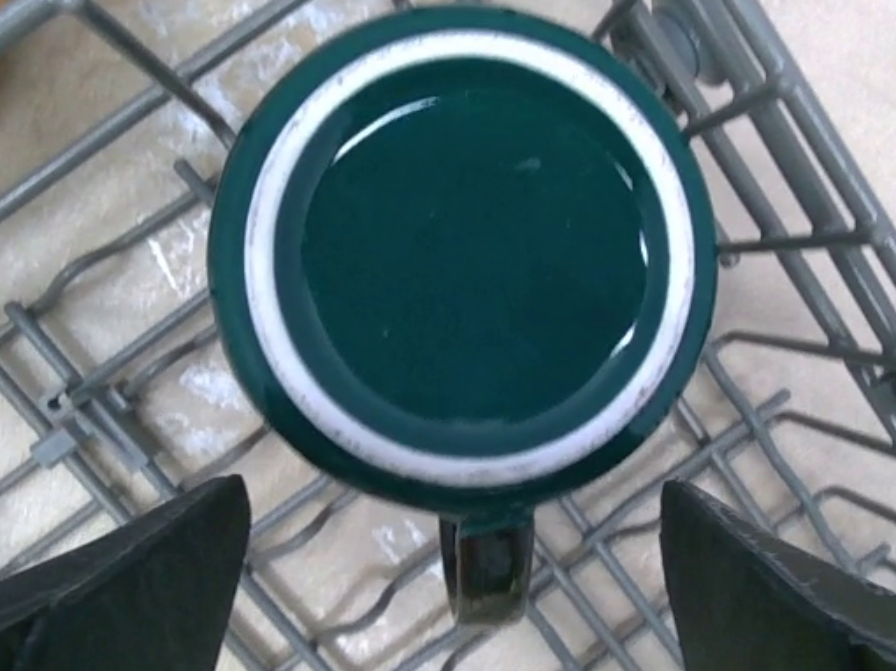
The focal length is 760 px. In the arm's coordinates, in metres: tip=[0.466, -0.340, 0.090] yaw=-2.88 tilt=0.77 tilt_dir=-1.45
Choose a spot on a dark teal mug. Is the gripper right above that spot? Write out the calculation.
Dark teal mug: pixel (461, 252)
Where the gripper would land: (452, 493)
Gap right in the picture: about -0.002 m
Gap up in the picture: about 0.045 m
Picture right, in the arm's axes = (cos(yaw), sin(yaw)) = (cos(-2.88), sin(-2.88)) = (-0.966, -0.259)
Picture up, in the arm's axes = (-sin(yaw), cos(yaw)) = (0.259, -0.966)
Move = gap right * picture right + gap up * picture up = -0.002 * (-0.966, -0.259) + 0.045 * (0.259, -0.966) = (0.014, -0.043) m
New position = tip + move = (0.466, -0.340) + (0.014, -0.043) = (0.480, -0.383) m
Length of the move = sqrt(0.014^2 + (-0.043)^2) = 0.045 m
Lined up (within 0.02 m)? 0.045 >= 0.02, so no
